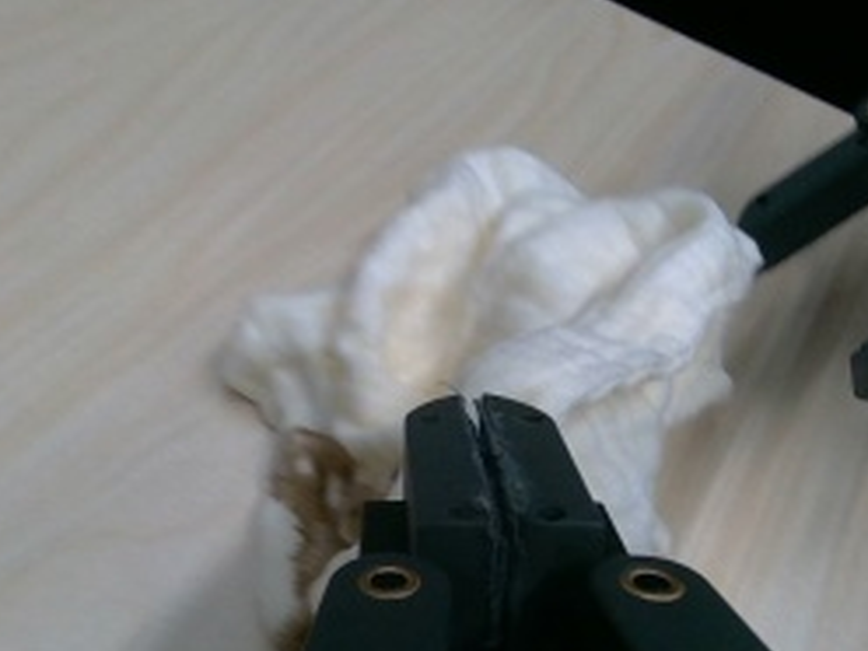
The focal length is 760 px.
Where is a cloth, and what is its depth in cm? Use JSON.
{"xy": [537, 295], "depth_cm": 16.9}
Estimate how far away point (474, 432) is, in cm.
11.2
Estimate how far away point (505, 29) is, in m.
0.323
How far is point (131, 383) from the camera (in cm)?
19.1
